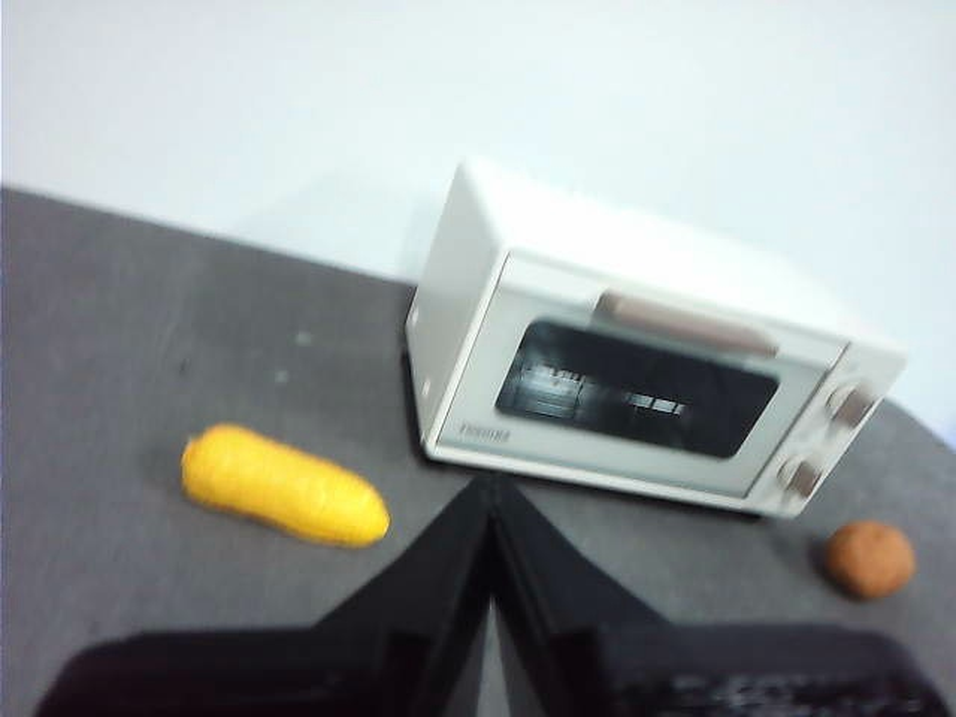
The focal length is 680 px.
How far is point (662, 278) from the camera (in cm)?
48.0
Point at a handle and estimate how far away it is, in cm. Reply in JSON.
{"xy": [643, 314], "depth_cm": 45.9}
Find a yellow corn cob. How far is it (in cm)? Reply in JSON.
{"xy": [241, 471], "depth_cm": 42.3}
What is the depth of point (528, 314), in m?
0.468
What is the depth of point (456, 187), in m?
0.592
